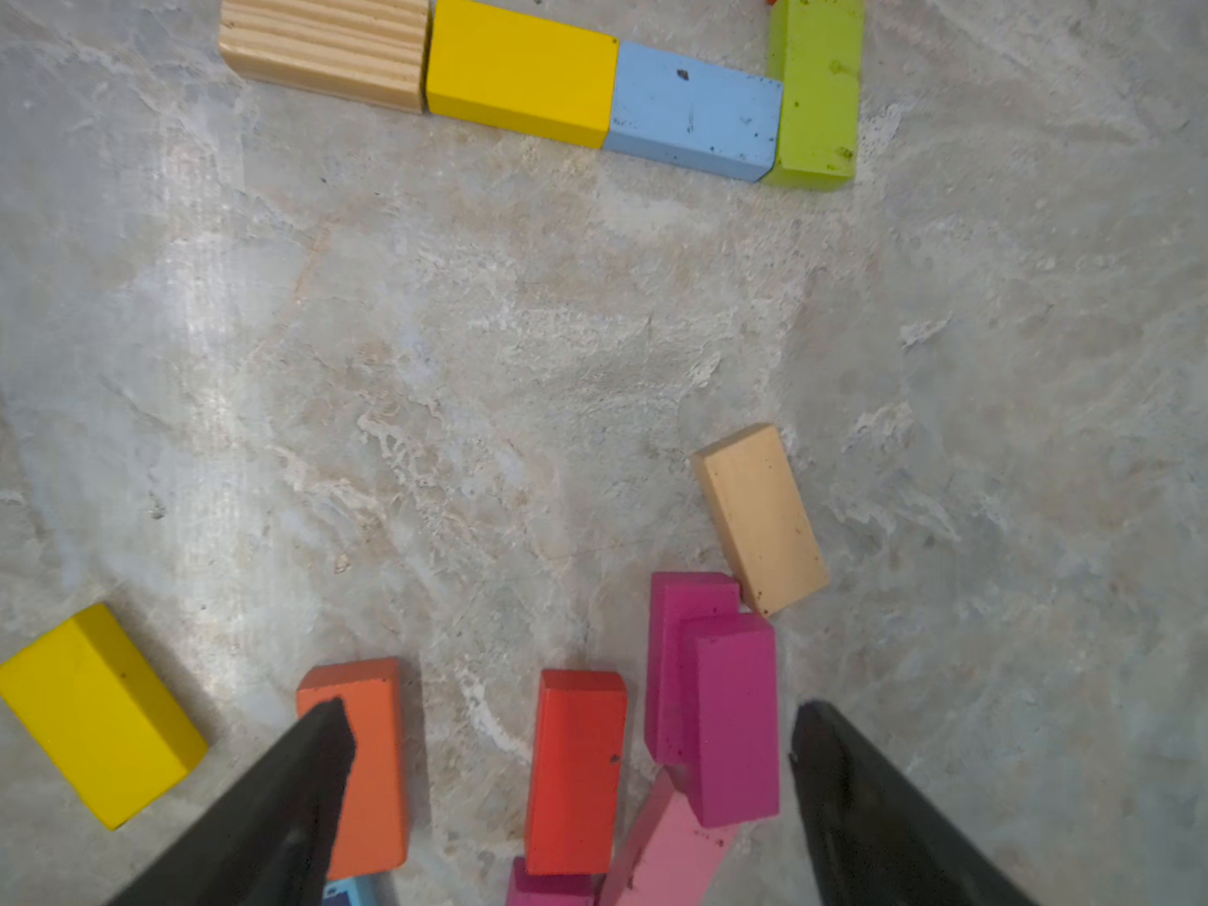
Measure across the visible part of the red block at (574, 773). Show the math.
Physical size: about 3.1 cm
Opposite edges: (532, 769), (620, 778)
Size in the image = sqrt((620 - 532)^2 + (778 - 769)^2) = 88 px
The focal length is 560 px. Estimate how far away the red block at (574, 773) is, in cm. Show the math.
Distance from the camera = focal length * physical size / size in the image = 560 * 3.1 / 88 = 19.7 cm
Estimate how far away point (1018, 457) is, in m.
0.237
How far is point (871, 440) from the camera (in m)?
0.224
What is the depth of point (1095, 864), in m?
0.252
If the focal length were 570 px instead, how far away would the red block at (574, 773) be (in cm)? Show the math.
Distance from the camera = focal length * physical size / size in the image = 570 * 3.1 / 88 = 20.1 cm
